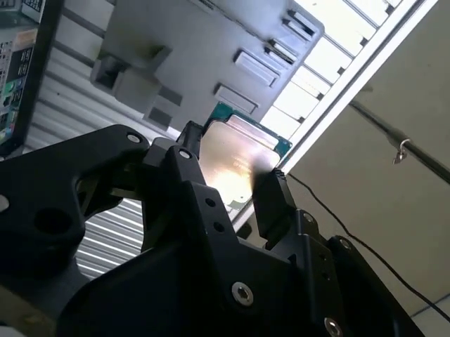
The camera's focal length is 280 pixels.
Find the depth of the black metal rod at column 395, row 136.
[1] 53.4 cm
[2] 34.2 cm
[1]
